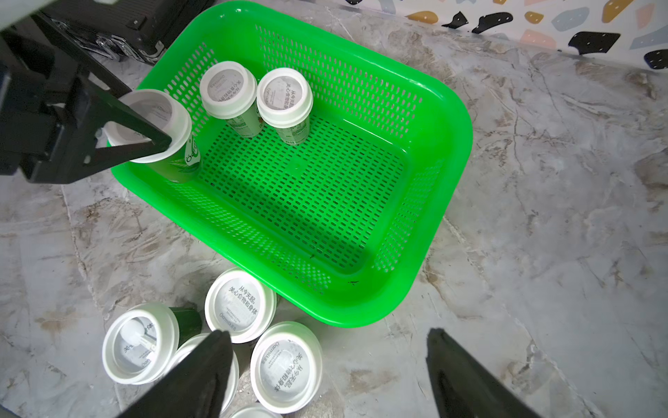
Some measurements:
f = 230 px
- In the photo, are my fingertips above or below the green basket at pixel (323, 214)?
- below
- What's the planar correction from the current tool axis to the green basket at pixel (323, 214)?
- 0.4 inches to the left, then 2.6 inches down
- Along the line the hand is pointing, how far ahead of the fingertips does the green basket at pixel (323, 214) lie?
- 9.0 inches
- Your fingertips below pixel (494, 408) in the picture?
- no
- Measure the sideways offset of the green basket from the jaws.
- 0.4 inches to the left
